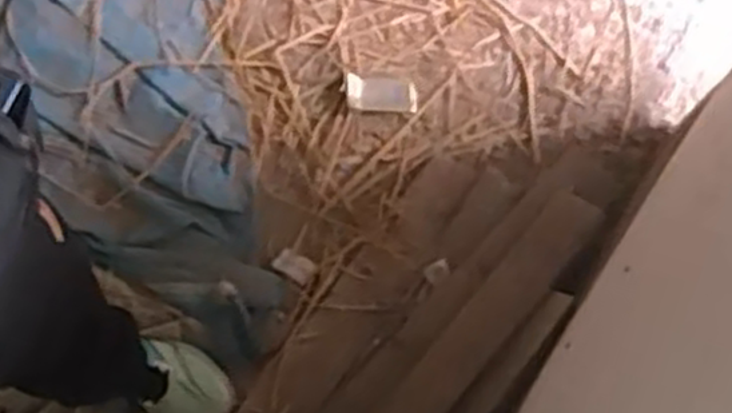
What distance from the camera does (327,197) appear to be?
4.834 ft

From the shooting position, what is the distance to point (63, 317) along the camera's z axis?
1149 mm

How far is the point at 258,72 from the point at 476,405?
607 mm

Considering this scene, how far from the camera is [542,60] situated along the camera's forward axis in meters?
1.55

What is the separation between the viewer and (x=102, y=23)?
4.983 feet

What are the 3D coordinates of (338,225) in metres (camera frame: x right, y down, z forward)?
(-0.041, 0.028, 1.459)

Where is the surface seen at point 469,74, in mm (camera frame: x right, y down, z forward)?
(159, -204, 1544)

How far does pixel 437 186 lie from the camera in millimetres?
1483

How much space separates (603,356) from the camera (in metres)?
1.12

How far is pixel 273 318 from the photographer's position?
1.39m

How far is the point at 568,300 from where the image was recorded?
133.0cm

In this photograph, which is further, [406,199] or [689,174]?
[406,199]

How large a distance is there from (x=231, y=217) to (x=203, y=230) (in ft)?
0.15

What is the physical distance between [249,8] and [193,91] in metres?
0.17

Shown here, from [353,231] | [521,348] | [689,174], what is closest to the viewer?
[689,174]

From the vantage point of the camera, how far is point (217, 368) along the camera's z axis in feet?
4.50

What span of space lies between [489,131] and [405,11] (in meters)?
0.23

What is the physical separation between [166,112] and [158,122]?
0.02 metres

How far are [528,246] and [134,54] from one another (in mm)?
660

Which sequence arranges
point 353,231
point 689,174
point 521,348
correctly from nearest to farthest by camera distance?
1. point 689,174
2. point 521,348
3. point 353,231

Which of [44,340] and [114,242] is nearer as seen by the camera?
[44,340]

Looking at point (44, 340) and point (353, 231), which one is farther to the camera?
point (353, 231)

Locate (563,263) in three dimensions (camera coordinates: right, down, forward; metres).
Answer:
(0.273, 0.080, 1.378)
